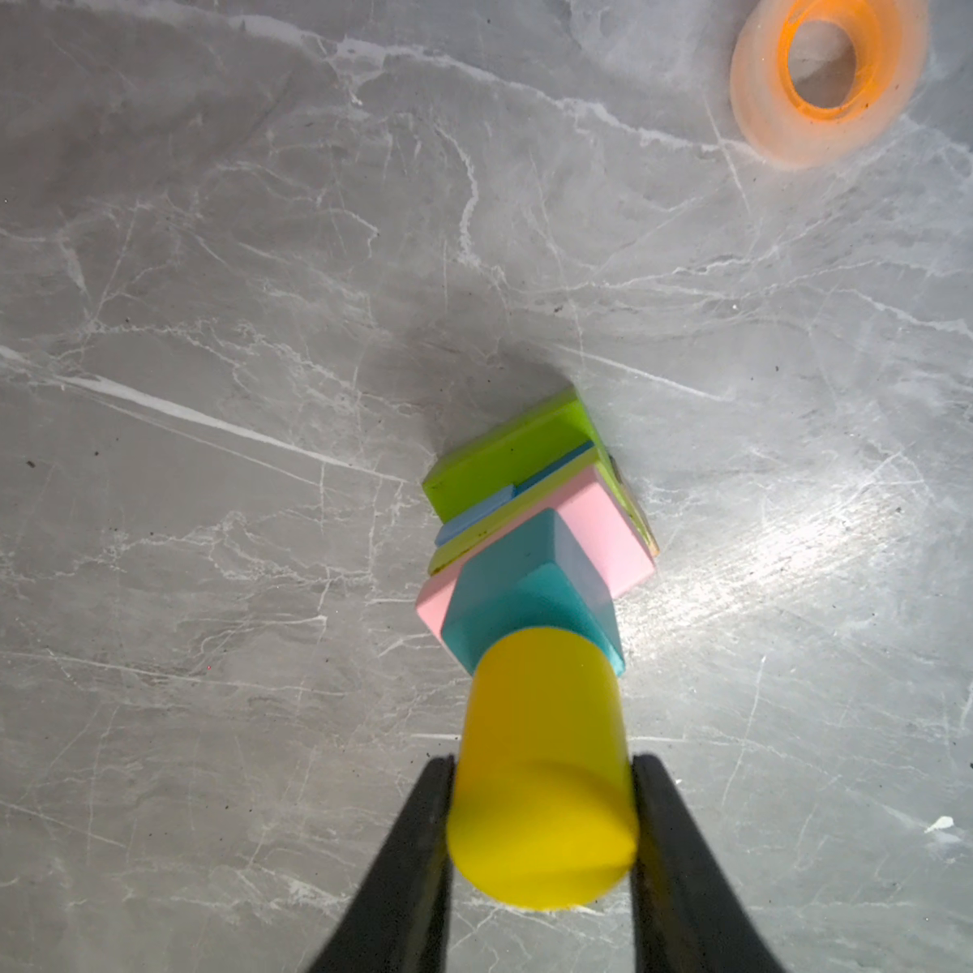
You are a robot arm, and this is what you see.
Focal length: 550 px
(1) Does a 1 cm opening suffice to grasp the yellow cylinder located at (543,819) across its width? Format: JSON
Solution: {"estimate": false}
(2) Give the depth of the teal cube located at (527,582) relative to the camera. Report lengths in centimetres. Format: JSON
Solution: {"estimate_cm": 11.2}
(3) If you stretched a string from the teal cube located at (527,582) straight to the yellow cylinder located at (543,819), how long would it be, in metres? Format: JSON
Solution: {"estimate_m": 0.041}
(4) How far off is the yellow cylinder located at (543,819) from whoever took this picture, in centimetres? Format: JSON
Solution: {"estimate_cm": 8.1}
